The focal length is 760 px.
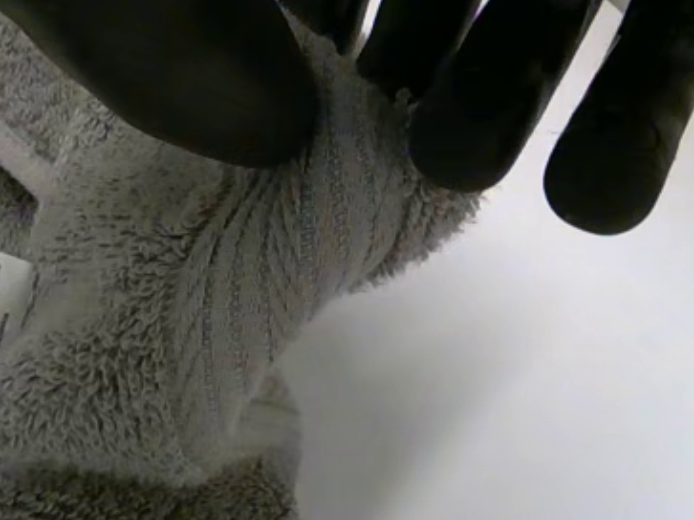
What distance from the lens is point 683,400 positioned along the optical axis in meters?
0.294

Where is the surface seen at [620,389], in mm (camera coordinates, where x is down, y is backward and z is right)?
(48, -280, 102)

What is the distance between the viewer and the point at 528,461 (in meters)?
0.237

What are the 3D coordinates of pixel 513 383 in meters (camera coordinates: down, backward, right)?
(0.042, -0.256, 0.056)

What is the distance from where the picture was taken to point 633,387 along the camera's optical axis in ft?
0.933

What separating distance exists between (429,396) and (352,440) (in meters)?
0.034

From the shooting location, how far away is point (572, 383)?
0.885ft

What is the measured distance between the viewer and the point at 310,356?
0.742 ft

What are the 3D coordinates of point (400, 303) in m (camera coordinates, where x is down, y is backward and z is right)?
(0.014, -0.258, 0.018)

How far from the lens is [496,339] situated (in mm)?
267

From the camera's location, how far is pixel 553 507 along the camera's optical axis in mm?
230

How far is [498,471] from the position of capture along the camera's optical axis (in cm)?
23.0

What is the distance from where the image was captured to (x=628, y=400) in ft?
0.910

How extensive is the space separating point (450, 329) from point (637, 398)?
0.267 feet

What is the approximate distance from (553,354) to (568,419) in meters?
0.027
